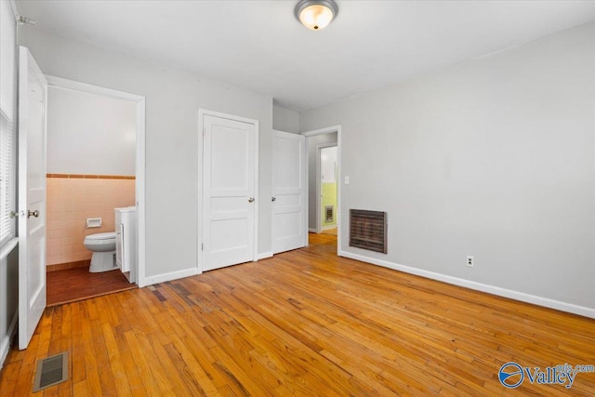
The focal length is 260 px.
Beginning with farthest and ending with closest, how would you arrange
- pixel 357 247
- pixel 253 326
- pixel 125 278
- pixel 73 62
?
pixel 357 247 > pixel 125 278 > pixel 73 62 > pixel 253 326

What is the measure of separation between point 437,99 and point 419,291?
2.20m

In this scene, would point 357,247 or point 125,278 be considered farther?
point 357,247

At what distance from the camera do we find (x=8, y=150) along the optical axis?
5.90ft

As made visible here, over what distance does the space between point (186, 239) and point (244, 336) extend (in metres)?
1.65

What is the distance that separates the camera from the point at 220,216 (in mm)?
3496

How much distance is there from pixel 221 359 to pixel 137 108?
2620 mm

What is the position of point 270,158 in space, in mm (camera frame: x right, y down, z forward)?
(-419, -611, 4035)

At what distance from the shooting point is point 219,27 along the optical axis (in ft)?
7.50

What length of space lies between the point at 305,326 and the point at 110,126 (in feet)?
12.8

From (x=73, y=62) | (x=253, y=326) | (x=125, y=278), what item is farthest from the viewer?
(x=125, y=278)

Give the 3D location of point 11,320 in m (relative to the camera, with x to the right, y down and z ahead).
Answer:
(-2.03, 0.87, 1.87)

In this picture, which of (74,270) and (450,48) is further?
(74,270)

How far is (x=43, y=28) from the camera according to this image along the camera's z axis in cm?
228

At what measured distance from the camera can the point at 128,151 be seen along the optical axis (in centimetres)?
396

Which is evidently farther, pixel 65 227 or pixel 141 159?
pixel 65 227

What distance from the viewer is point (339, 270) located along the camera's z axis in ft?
11.5

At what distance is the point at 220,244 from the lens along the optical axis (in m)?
3.51

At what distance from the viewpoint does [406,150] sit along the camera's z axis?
3385 mm

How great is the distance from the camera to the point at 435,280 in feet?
10.2

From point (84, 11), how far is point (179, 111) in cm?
115

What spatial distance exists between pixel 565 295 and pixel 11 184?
4.52 m

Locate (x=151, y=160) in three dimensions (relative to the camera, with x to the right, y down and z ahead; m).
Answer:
(-1.60, -0.42, 2.88)
